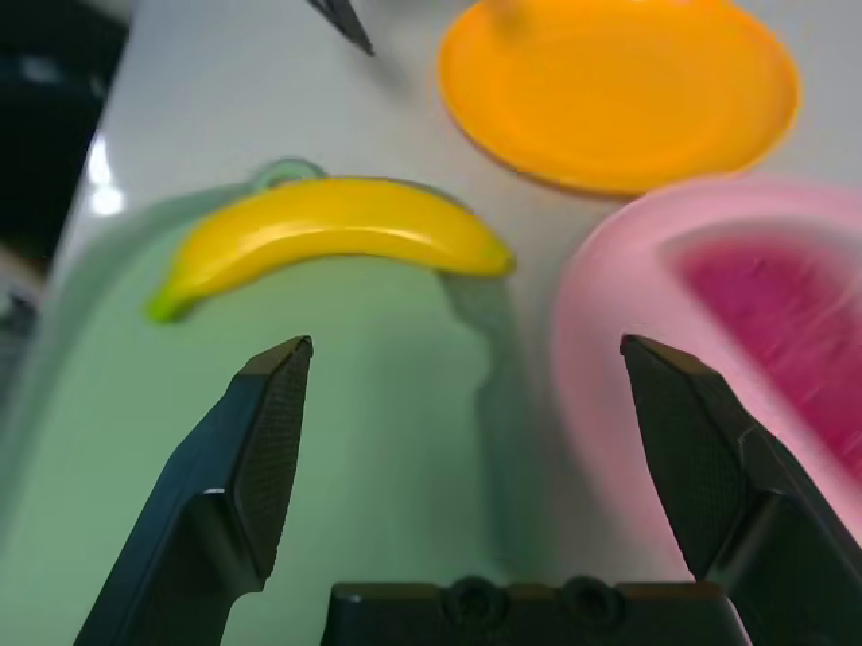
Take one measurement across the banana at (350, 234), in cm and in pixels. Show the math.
Physical size ≈ 13.6 cm
Endpoints: (175, 258), (475, 217)
Apparent size = √((475 - 175)² + (258 - 217)²) = 303 px
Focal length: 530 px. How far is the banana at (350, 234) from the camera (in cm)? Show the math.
Depth = focal length · physical size / apparent size = 530 · 13.6 / 303 = 23.8 cm
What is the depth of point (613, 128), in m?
0.289
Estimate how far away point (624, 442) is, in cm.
19.3
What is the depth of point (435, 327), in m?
0.232
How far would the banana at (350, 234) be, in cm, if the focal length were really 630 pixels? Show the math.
Depth = focal length · physical size / apparent size = 630 · 13.6 / 303 = 28.3 cm
